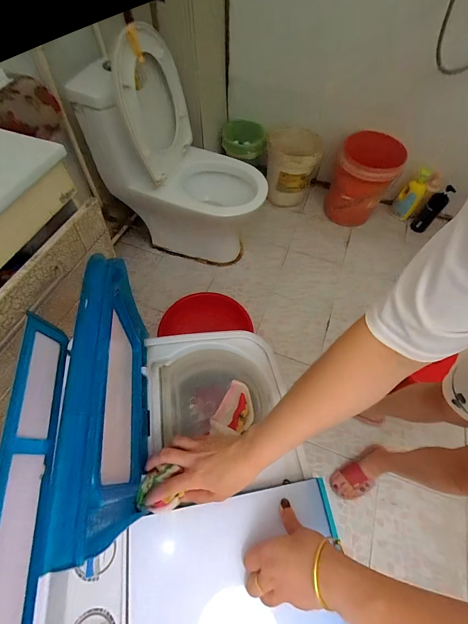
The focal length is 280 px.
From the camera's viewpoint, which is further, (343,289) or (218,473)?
(343,289)

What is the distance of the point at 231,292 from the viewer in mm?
1338

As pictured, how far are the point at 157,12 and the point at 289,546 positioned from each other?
140.8cm

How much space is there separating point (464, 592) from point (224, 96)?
1.903m

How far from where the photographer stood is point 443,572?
882mm

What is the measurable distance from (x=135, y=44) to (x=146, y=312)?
861 millimetres

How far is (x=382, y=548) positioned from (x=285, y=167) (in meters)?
1.574

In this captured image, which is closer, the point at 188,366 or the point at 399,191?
the point at 188,366

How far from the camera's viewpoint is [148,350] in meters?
0.511

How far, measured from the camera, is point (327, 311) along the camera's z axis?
52.55 inches

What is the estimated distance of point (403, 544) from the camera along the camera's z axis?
90.4cm

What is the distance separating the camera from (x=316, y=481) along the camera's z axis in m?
0.419

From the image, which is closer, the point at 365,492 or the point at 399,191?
the point at 365,492

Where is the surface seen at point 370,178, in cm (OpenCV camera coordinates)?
(66.3, -64.5, 135.7)

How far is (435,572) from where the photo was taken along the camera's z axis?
0.884m

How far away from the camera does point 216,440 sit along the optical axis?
404 mm

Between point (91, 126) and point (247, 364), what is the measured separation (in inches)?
34.30

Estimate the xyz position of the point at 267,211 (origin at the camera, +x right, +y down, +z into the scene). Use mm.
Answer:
(191, -577, 1605)

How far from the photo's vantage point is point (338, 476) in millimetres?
967

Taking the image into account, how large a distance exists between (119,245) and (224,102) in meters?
0.782

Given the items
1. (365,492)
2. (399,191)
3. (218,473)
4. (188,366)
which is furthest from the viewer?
(399,191)

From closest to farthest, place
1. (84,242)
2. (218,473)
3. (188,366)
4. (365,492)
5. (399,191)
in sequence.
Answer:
1. (218,473)
2. (188,366)
3. (84,242)
4. (365,492)
5. (399,191)

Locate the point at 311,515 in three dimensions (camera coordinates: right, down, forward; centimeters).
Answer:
(11.1, 29.2, 40.2)
